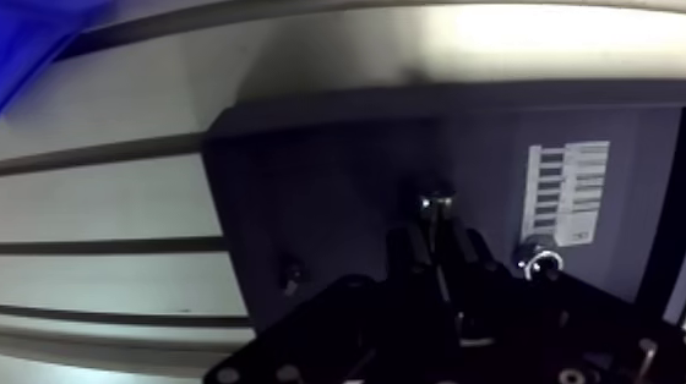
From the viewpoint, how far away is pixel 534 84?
0.159 meters

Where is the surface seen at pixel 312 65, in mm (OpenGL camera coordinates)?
(-11, 46, -167)

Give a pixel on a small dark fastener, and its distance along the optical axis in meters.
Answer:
[290,281], 0.199 meters

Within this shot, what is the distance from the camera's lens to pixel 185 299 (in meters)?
0.226

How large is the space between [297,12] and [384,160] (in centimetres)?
6.4

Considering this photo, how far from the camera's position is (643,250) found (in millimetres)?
192

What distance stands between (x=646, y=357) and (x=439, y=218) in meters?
0.092

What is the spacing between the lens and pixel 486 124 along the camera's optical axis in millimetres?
167

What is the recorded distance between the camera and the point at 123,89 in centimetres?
17.3

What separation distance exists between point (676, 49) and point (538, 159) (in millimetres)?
80

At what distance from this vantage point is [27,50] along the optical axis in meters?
0.132

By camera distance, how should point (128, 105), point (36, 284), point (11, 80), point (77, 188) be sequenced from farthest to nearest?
point (36, 284)
point (77, 188)
point (128, 105)
point (11, 80)

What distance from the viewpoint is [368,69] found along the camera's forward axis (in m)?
0.166

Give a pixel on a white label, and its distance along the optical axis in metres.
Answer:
[566,188], 0.178 metres

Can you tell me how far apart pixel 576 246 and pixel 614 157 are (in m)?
0.045

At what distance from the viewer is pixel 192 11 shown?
163mm

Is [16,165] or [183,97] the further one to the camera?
[16,165]

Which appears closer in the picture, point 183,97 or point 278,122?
point 278,122

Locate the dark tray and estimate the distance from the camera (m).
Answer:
[309, 188], 0.184 m

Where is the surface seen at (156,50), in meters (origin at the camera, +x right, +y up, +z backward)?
(-0.072, 0.054, -0.165)
